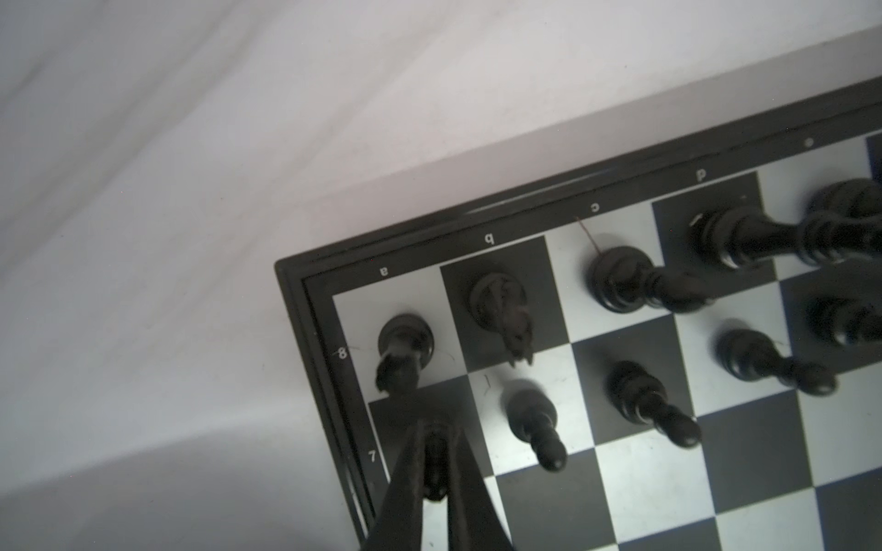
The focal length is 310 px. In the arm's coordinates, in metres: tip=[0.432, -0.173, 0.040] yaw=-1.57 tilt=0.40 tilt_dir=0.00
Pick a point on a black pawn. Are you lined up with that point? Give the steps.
Black pawn: at (434, 462)
Spot straight below the gripper: (433, 425)
Error right in the picture ≈ 0.001 m
Error up in the picture ≈ 0.000 m
Picture right, in the arm's axes = (cos(yaw), sin(yaw)) = (cos(-1.57), sin(-1.57)) = (0.001, -1.000)
Picture up, in the arm's axes = (-sin(yaw), cos(yaw)) = (1.000, 0.001)
Move = error right · picture right + error up · picture up = 0.001 · (0.001, -1.000) + 0.000 · (1.000, 0.001) = (0.000, -0.001) m
New position = tip + move = (0.432, -0.173) + (0.000, -0.001) = (0.432, -0.174) m
Distance to move = √(0.000² + (-0.001)²) = 0.001 m
Lined up (within 0.02 m)? 0.001 < 0.02, so yes
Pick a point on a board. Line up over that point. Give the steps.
Board: at (658, 477)
Spot straight below the gripper: (433, 425)
Error right in the picture ≈ 0.079 m
Error up in the picture ≈ -0.018 m
Picture right, in the arm's axes = (cos(yaw), sin(yaw)) = (cos(-1.57), sin(-1.57)) = (0.001, -1.000)
Picture up, in the arm's axes = (-sin(yaw), cos(yaw)) = (1.000, 0.001)
Move = error right · picture right + error up · picture up = 0.079 · (0.001, -1.000) + (-0.018) · (1.000, 0.001) = (-0.018, -0.079) m
New position = tip + move = (0.432, -0.173) + (-0.018, -0.079) = (0.414, -0.252) m
Distance to move = √((-0.018)² + (-0.079)²) = 0.081 m
Already lined up (within 0.02 m)? 0.081 ≥ 0.02, so no
